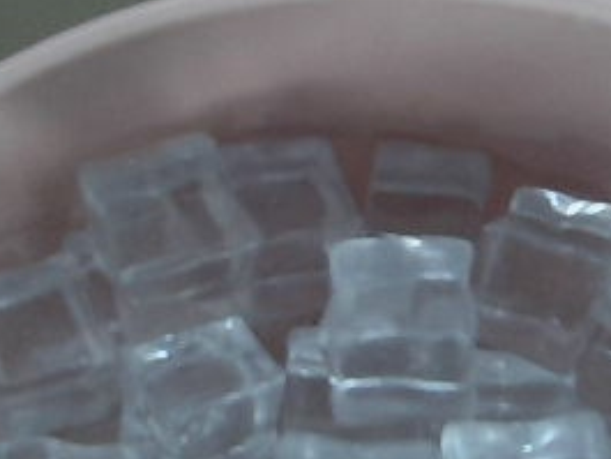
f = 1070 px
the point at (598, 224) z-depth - 7 inches
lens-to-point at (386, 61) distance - 6 inches
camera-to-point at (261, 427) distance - 7 inches
